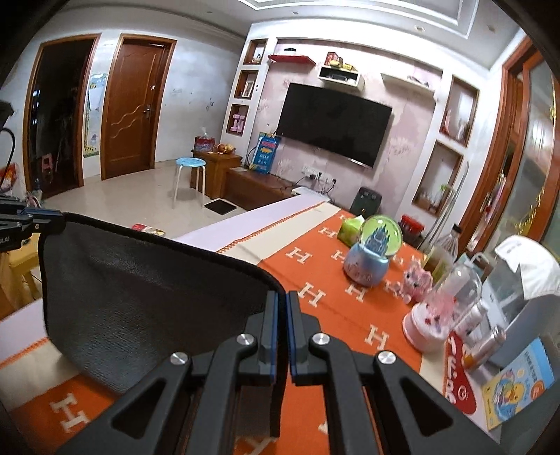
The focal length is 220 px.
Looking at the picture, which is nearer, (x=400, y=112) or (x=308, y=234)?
(x=308, y=234)

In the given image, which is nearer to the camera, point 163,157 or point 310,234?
point 310,234

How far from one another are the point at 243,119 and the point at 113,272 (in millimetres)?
2632

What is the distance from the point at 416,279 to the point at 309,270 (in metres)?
0.250

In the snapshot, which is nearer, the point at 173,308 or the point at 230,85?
the point at 173,308

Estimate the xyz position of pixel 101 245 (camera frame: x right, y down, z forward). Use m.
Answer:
(-0.168, 0.004, 0.149)

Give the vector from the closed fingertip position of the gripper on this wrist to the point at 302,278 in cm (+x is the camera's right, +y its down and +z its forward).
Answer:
(4.3, 3.8, 29.2)

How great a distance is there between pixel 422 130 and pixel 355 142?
674 mm

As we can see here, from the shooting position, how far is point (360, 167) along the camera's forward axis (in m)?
1.868

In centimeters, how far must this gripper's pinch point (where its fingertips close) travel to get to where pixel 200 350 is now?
7.2

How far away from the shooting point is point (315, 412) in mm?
201

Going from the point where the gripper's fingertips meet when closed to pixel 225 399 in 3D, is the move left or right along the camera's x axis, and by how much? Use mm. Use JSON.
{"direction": "left", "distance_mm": 17}

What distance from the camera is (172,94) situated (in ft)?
7.881

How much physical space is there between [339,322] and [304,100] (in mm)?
2184

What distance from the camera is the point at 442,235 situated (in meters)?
1.462

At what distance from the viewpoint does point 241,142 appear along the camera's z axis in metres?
2.381

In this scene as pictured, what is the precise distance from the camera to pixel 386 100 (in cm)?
149.0

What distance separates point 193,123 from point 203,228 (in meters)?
3.488

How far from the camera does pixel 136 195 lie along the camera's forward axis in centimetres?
200.1

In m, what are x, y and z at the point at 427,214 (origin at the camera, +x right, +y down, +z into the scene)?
(1.294, -0.236, 1.561)

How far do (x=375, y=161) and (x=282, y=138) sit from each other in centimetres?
106.3

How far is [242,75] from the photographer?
2043 millimetres

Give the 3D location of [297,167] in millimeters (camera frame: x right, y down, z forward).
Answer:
(178, -796, 2229)

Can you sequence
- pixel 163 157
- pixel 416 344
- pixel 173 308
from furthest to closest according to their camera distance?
1. pixel 163 157
2. pixel 416 344
3. pixel 173 308

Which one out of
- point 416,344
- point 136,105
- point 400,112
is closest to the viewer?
point 416,344

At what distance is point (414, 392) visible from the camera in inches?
1.79

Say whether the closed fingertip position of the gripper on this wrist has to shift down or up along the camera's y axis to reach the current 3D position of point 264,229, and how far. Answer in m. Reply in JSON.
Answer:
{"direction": "up", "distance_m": 0.066}
